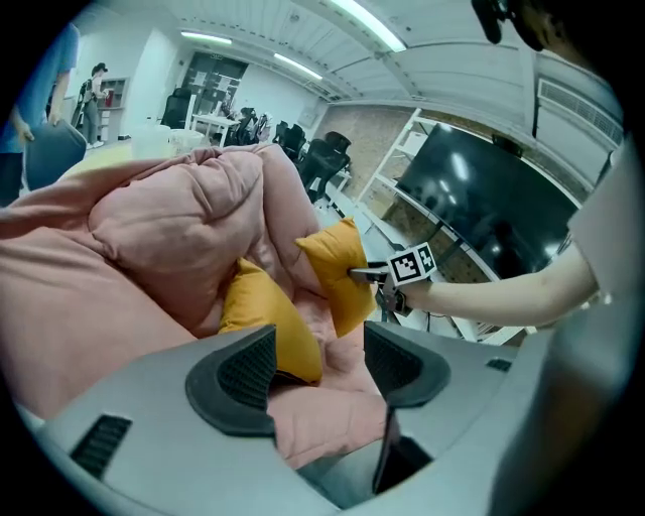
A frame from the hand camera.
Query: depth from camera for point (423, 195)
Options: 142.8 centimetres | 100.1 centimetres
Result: 100.1 centimetres
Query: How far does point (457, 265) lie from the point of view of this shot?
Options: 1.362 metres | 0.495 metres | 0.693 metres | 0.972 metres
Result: 1.362 metres
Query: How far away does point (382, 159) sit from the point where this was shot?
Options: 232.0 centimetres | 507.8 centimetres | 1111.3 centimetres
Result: 232.0 centimetres
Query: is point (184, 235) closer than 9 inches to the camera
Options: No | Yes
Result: Yes
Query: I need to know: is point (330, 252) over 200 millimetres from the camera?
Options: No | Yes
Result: Yes
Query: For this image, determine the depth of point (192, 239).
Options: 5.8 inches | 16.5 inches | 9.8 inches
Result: 5.8 inches
